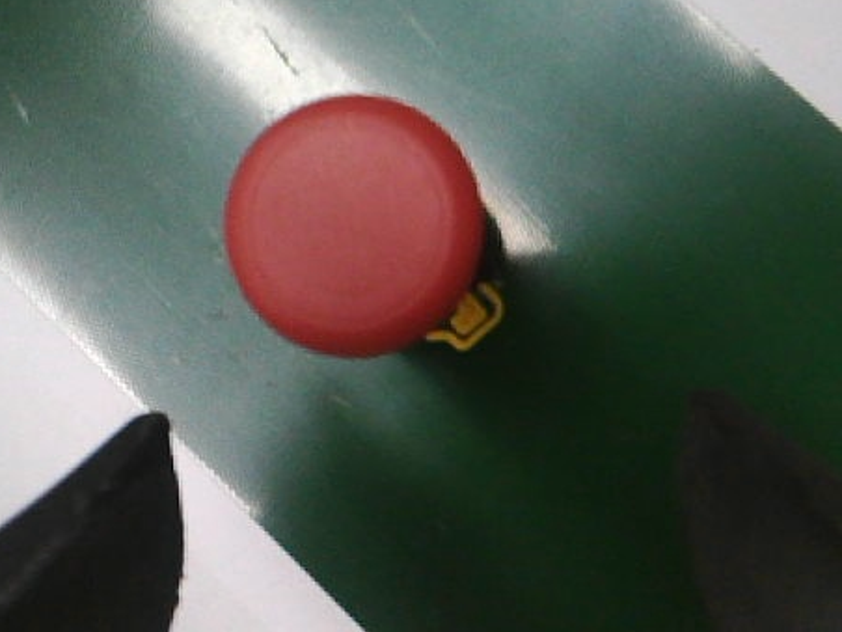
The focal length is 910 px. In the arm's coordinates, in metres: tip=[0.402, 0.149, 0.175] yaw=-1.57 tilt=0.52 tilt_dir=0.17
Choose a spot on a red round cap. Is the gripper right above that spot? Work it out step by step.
Red round cap: at (354, 213)
Going straight down, the gripper lands at: (471, 430)
Error right in the picture ≈ -0.008 m
Error up in the picture ≈ 0.034 m
Picture right, in the arm's axes = (cos(yaw), sin(yaw)) = (cos(-1.57), sin(-1.57)) = (0.001, -1.000)
Picture up, in the arm's axes = (-sin(yaw), cos(yaw)) = (1.000, 0.001)
Move = error right · picture right + error up · picture up = -0.008 · (0.001, -1.000) + 0.034 · (1.000, 0.001) = (0.034, 0.008) m
New position = tip + move = (0.402, 0.149) + (0.034, 0.008) = (0.436, 0.157) m
Distance to move = √(0.034² + 0.008²) = 0.035 m
Lined up (within 0.02 m)? 0.035 ≥ 0.02, so no
